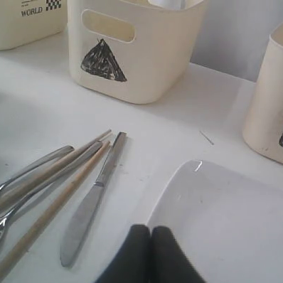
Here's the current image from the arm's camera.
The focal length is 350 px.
The arm's lateral step to align the jaws with the knife at pixel (89, 206) is 2.4 inches left.
The axial distance from the jaws to the knife at pixel (89, 206) is 8.8 inches.
